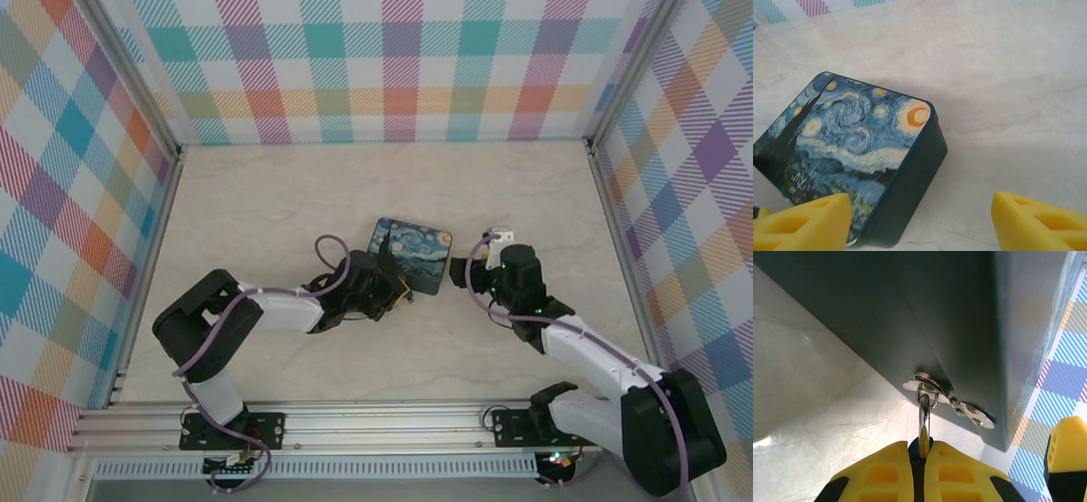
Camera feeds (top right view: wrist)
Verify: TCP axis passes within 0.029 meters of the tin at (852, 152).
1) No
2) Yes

1

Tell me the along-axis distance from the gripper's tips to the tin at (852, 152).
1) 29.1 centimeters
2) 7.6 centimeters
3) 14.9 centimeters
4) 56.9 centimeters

2

